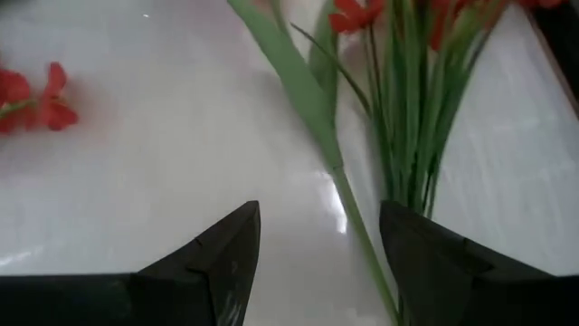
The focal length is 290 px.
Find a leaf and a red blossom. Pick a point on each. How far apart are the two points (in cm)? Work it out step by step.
Leaf: pixel (306, 94), depth: about 16.0 cm
Red blossom: pixel (356, 17), depth: about 15.6 cm
Gap in the image plane: about 4.9 cm
Depth gap = 16.0 - 15.6 = 0.4 cm
Distance = sqrt(gap in the image plane^2 + depth gap^2) = sqrt(4.9^2 + 0.4^2) = 4.9 cm
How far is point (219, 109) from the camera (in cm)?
16.9
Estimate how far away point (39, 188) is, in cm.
16.0
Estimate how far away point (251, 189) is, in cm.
15.6
